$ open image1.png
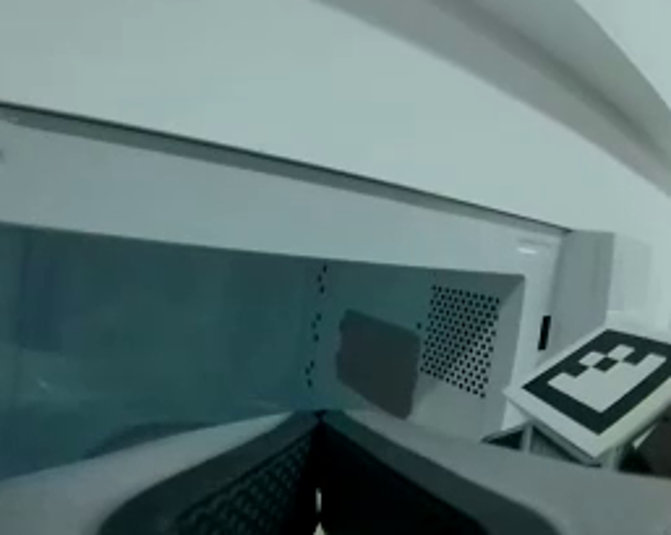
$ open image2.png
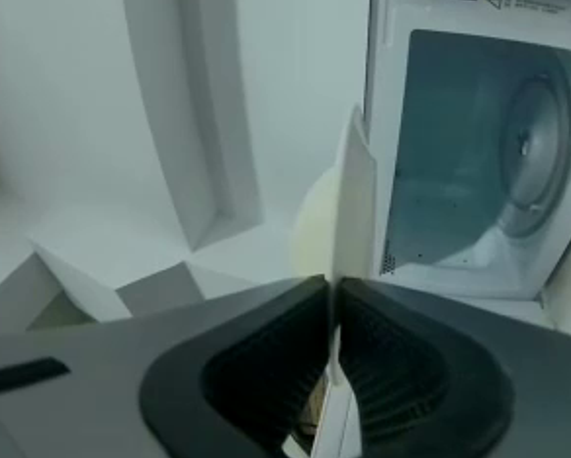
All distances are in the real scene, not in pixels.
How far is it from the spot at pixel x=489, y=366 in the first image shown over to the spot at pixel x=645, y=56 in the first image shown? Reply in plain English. Approximately 43.7in.
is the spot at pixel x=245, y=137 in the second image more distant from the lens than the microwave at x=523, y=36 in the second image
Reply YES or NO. YES
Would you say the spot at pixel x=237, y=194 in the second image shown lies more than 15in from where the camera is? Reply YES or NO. YES
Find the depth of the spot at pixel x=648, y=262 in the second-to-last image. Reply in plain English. Estimated at 10.1in.
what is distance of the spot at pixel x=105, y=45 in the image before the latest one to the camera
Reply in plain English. 14.4in, roughly.
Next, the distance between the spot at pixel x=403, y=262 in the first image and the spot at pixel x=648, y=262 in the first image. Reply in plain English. About 9.0in apart.
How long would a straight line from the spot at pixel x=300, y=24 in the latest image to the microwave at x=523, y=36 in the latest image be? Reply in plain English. About 18.1in apart.
